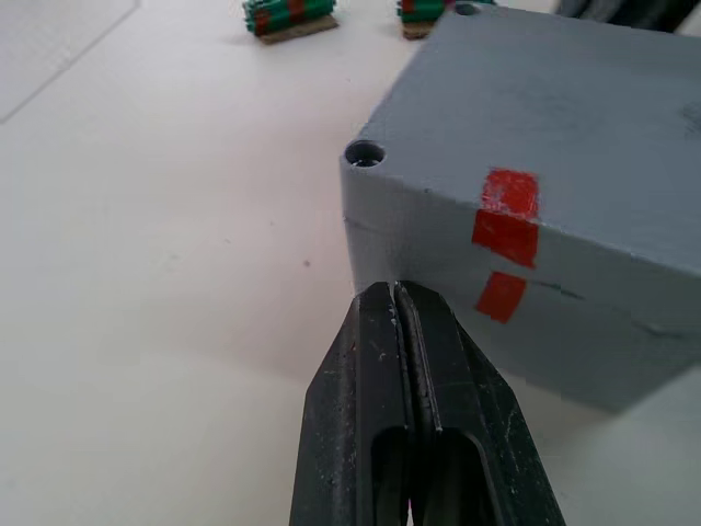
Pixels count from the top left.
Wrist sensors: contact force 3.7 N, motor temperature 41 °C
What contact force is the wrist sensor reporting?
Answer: 3.7 N
How far does pixel (x=514, y=190) sit from the lid located at (x=570, y=104)? I need it in cm. Return JSON.
Answer: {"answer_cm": 3.0}
What's the distance from my viewpoint to the lid located at (x=570, y=104)? I need it in cm. Return JSON.
Answer: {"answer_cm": 8.5}
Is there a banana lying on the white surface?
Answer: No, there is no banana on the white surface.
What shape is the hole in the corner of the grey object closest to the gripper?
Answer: Round
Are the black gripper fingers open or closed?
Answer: The black gripper fingers are closed together.
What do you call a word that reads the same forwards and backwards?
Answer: A palindrome
